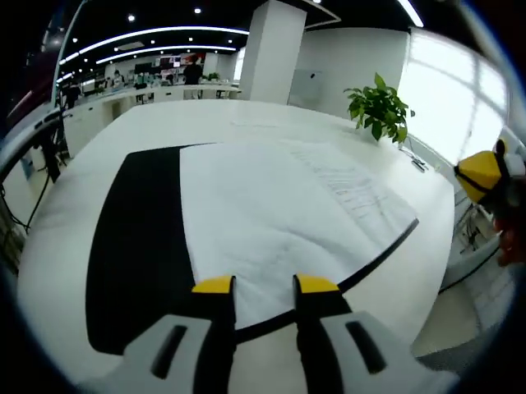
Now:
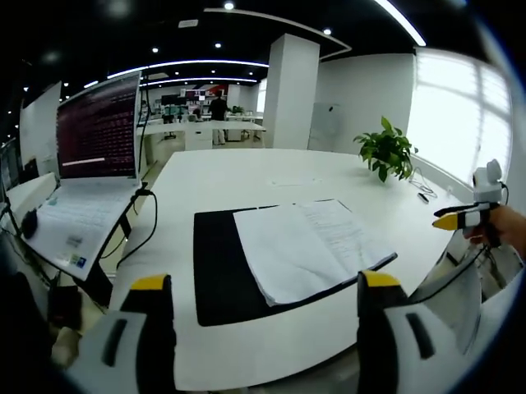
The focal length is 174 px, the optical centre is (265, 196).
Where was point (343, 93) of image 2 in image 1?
[328, 62]
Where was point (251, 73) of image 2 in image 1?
[230, 41]
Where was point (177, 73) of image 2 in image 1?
[152, 42]
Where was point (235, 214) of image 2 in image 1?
[182, 150]
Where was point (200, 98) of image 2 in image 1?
[175, 64]
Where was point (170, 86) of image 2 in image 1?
[145, 56]
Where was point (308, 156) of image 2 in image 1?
[288, 110]
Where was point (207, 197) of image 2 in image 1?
[152, 137]
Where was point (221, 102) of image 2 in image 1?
[196, 66]
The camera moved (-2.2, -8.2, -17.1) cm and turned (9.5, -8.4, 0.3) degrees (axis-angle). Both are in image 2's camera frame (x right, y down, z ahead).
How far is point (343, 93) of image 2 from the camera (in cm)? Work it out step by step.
Match in image 1: (328, 62)
Lens distortion: too large to triangulate
Depth by eye ≈ 278.9 cm
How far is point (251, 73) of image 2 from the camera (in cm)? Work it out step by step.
Match in image 1: (230, 41)
Lens distortion: too large to triangulate
Depth by eye ≈ 549.8 cm
